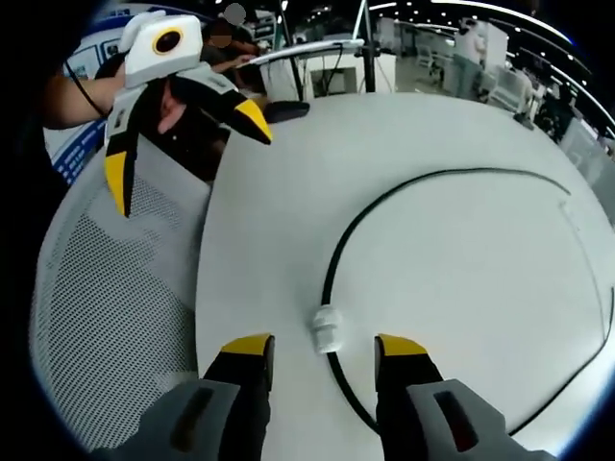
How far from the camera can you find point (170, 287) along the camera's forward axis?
17.5 centimetres

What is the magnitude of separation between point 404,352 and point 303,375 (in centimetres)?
8.0

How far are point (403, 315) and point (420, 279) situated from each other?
34 mm

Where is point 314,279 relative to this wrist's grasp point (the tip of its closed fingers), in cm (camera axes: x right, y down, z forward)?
(-0.5, -2.9, 3.8)

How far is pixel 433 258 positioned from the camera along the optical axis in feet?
0.516

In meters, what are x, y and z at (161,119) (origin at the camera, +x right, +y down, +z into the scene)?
(-0.167, -0.129, 0.144)

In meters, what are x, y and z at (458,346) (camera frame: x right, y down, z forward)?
(0.110, 0.083, 0.112)

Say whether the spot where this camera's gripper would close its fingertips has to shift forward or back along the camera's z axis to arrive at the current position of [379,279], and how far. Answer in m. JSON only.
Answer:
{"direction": "forward", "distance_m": 0.030}

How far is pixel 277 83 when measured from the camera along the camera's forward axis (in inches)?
48.88

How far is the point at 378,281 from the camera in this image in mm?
154

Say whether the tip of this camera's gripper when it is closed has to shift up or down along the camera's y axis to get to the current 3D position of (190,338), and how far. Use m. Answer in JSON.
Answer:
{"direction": "down", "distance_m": 0.041}

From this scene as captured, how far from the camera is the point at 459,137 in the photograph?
267mm

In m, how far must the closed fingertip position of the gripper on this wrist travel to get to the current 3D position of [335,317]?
0.018

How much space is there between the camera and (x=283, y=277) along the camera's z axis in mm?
168

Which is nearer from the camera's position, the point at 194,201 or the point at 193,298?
the point at 193,298

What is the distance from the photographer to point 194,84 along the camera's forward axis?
123 millimetres

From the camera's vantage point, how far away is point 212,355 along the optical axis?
0.133m

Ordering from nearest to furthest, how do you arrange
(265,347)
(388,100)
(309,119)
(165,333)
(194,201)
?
(265,347) → (165,333) → (194,201) → (309,119) → (388,100)

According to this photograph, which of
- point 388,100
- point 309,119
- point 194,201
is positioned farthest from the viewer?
point 388,100

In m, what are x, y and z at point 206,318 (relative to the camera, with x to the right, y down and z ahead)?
(-0.098, 0.071, 0.153)

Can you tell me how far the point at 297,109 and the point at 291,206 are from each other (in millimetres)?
251

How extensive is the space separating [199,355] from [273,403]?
0.246ft

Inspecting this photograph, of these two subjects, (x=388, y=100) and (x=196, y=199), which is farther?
(x=388, y=100)

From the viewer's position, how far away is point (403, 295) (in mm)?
145

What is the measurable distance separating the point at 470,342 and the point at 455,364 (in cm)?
2.2

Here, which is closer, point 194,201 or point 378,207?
point 378,207

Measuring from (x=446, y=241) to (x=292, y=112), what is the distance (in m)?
0.346
